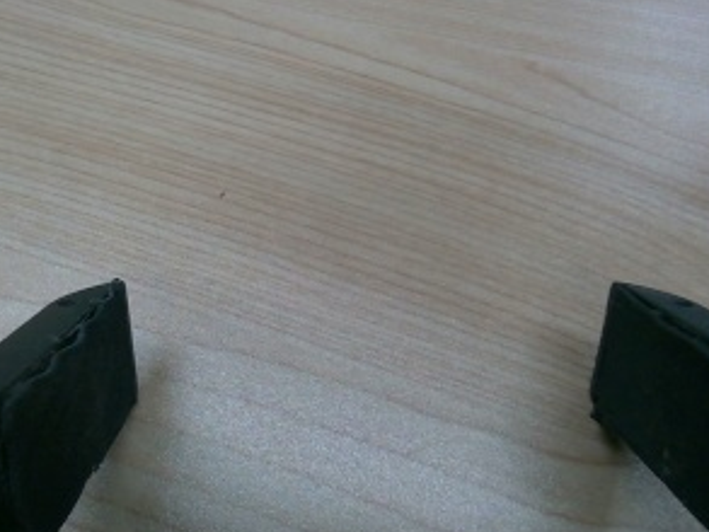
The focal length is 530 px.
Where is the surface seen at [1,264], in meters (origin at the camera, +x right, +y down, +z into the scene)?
(-0.076, 0.000, 0.107)

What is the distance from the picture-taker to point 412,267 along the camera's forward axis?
114 millimetres

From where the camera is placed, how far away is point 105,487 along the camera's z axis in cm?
8.8

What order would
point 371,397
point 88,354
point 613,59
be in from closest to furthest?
point 88,354 → point 371,397 → point 613,59

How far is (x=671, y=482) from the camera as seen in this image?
0.07 metres

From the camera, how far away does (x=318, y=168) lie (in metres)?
0.12

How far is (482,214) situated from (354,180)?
0.099 feet

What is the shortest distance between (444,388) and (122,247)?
73 millimetres

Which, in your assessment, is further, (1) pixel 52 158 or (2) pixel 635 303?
(1) pixel 52 158

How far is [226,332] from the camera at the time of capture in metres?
0.10

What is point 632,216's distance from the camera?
0.12 meters

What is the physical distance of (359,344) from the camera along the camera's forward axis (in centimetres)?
10.5

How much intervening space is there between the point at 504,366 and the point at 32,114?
12.7cm

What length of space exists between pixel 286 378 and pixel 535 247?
2.41 inches

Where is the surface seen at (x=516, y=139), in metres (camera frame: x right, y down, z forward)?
(0.040, -0.031, 0.133)

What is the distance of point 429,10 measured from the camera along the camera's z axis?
155mm

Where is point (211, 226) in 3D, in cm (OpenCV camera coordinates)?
(-3.2, -0.9, 11.5)

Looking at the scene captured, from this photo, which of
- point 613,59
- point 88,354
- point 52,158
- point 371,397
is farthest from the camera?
point 613,59

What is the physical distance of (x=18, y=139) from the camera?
0.12 metres

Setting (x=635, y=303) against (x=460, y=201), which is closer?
(x=635, y=303)

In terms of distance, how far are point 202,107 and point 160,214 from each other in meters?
0.03

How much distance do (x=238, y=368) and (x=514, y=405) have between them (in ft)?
0.17

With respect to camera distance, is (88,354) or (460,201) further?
(460,201)
